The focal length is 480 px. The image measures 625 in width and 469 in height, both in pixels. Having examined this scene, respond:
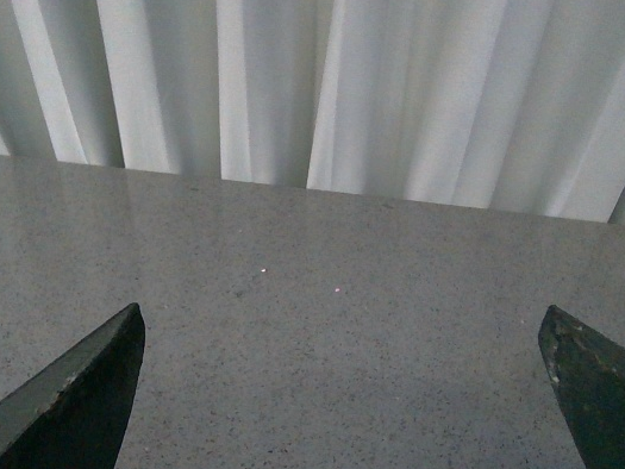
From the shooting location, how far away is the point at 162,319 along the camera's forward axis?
1.500ft

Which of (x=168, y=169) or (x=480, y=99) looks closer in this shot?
(x=480, y=99)

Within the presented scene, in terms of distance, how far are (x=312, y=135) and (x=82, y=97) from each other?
338mm

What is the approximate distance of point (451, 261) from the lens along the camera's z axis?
1.881 ft

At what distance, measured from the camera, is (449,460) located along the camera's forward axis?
0.357 meters

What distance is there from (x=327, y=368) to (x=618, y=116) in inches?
18.59

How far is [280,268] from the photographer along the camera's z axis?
0.539m

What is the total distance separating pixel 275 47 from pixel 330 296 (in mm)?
326

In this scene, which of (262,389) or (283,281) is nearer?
(262,389)

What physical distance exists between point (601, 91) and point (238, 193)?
1.582ft

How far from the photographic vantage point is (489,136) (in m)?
0.623

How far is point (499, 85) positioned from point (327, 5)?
232mm

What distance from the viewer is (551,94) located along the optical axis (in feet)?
1.954

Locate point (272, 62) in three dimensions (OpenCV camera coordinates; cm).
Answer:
(-5.3, -22.3, 60.8)

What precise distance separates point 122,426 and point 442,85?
0.584 meters

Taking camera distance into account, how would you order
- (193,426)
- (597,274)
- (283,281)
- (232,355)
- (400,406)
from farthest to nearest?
(597,274)
(283,281)
(232,355)
(400,406)
(193,426)

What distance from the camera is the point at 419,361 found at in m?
0.437

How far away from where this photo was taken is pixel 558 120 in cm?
61.6

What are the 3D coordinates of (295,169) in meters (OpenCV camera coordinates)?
(-0.026, -0.099, 0.725)

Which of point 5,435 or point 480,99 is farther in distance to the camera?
point 480,99

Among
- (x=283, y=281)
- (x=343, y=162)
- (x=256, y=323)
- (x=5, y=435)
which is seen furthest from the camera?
(x=343, y=162)

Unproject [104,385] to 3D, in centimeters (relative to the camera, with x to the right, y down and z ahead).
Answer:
(-3.6, 2.6, 8.0)

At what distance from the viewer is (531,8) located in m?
0.528
